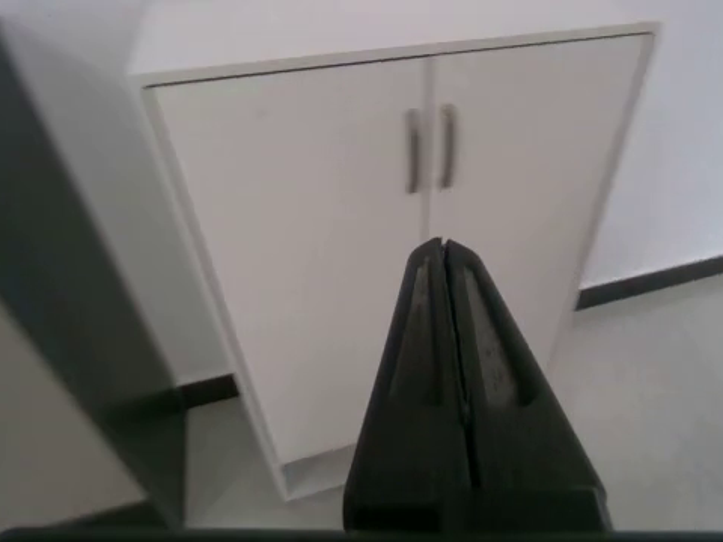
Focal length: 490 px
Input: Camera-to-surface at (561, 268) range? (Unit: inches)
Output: Approximately 24.8 in.
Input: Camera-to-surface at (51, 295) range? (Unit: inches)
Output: Approximately 22.4 in.
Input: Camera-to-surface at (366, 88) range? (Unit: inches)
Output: Approximately 16.6 in.
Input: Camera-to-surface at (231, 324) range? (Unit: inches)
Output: Approximately 21.6 in.
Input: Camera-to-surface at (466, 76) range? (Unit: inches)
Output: Approximately 17.1 in.
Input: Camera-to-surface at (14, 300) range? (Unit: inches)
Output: Approximately 19.5 in.
